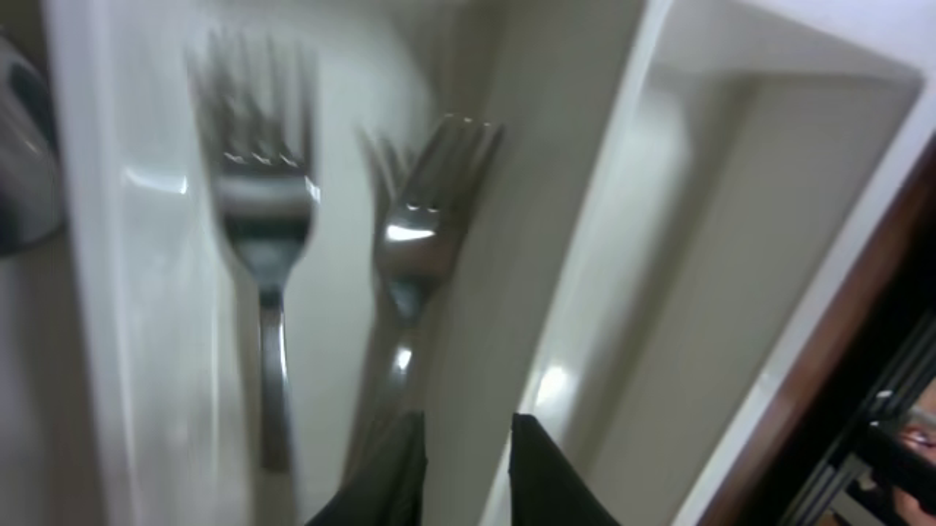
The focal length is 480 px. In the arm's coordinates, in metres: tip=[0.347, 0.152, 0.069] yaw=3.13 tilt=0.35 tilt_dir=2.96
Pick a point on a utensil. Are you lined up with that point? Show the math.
Utensil: at (31, 176)
Spot straight below the gripper: (387, 265)
Error right in the picture ≈ -0.083 m
Error up in the picture ≈ 0.040 m
Picture right, in the arm's axes = (cos(yaw), sin(yaw)) = (cos(3.13), sin(3.13)) = (-1.000, 0.012)
Picture up, in the arm's axes = (-sin(yaw), cos(yaw)) = (-0.012, -1.000)
Move = error right × picture right + error up × picture up = -0.083 × (-1.000, 0.012) + 0.040 × (-0.012, -1.000) = (0.083, -0.041) m
New position = tip + move = (0.347, 0.152) + (0.083, -0.041) = (0.430, 0.111) m
Distance to move = √(0.083² + (-0.041)²) = 0.093 m
Lined up (within 0.02 m)? 0.093 ≥ 0.02, so no
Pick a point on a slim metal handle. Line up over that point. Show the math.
Slim metal handle: at (274, 395)
Spot straight below the gripper: (387, 265)
Error right in the picture ≈ -0.043 m
Error up in the picture ≈ -0.045 m
Picture right, in the arm's axes = (cos(yaw), sin(yaw)) = (cos(3.13), sin(3.13)) = (-1.000, 0.012)
Picture up, in the arm's axes = (-sin(yaw), cos(yaw)) = (-0.012, -1.000)
Move = error right × picture right + error up × picture up = -0.043 × (-1.000, 0.012) + (-0.045) × (-0.012, -1.000) = (0.044, 0.044) m
New position = tip + move = (0.347, 0.152) + (0.044, 0.044) = (0.391, 0.196) m
Distance to move = √(0.044² + 0.044²) = 0.062 m
Lined up already (within 0.02 m)? 0.062 ≥ 0.02, so no
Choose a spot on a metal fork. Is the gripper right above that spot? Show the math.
Metal fork: at (265, 189)
Spot straight below the gripper: (387, 265)
Error right in the picture ≈ -0.032 m
Error up in the picture ≈ 0.031 m
Picture right, in the arm's axes = (cos(yaw), sin(yaw)) = (cos(3.13), sin(3.13)) = (-1.000, 0.012)
Picture up, in the arm's axes = (-sin(yaw), cos(yaw)) = (-0.012, -1.000)
Move = error right × picture right + error up × picture up = -0.032 × (-1.000, 0.012) + 0.031 × (-0.012, -1.000) = (0.032, -0.031) m
New position = tip + move = (0.347, 0.152) + (0.032, -0.031) = (0.379, 0.121) m
Distance to move = √(0.032² + (-0.031)²) = 0.045 m
Lined up (within 0.02 m)? 0.045 ≥ 0.02, so no
